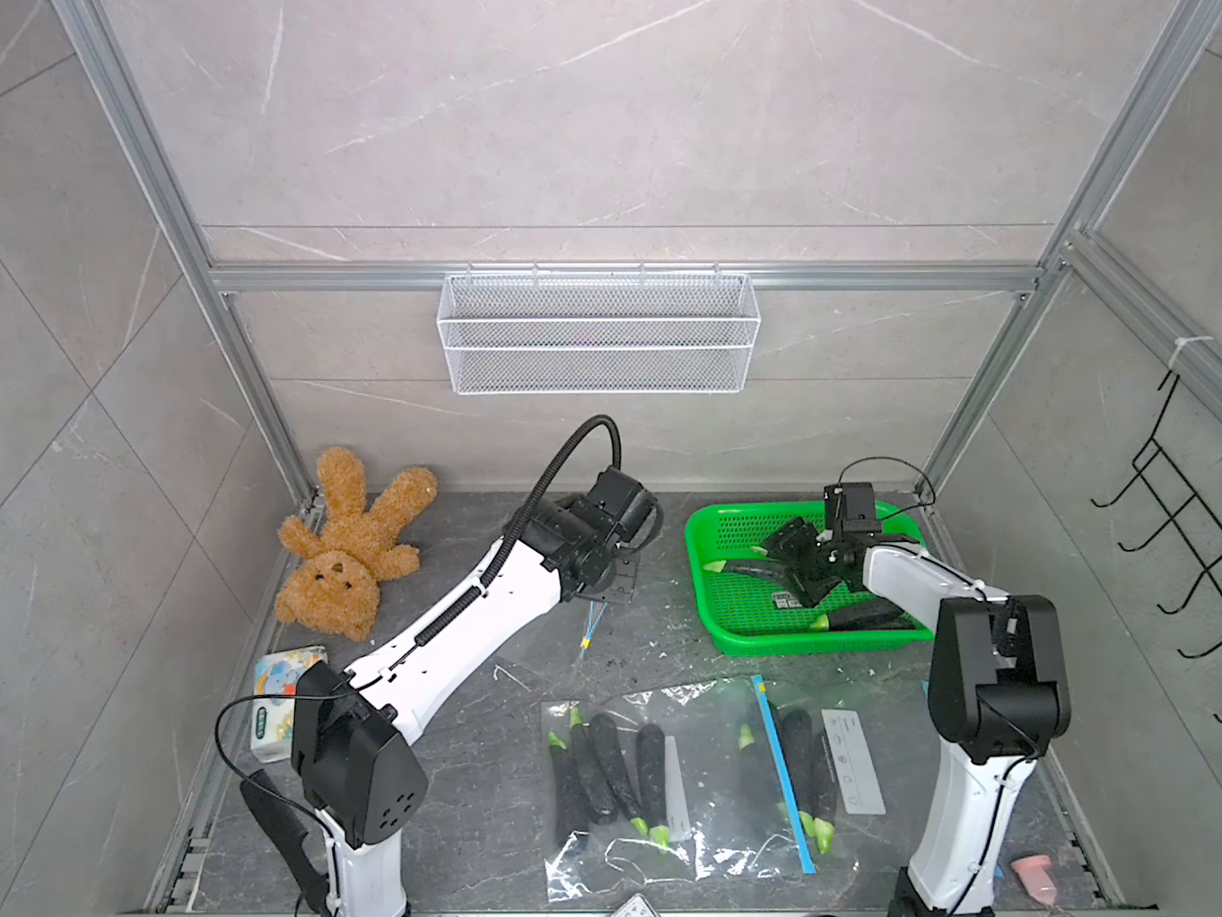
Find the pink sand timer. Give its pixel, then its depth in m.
(1038, 873), 0.798 m
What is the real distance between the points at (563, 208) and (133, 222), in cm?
54.9
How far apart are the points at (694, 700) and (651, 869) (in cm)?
23.6
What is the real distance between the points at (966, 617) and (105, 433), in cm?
93.1
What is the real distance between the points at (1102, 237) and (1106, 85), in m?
0.178
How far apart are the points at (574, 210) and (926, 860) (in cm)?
87.1
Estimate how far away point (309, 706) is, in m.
0.472
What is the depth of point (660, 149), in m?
0.818
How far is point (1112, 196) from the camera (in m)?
0.844
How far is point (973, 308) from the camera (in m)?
0.994
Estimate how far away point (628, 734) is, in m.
0.925
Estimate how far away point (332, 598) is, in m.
0.982
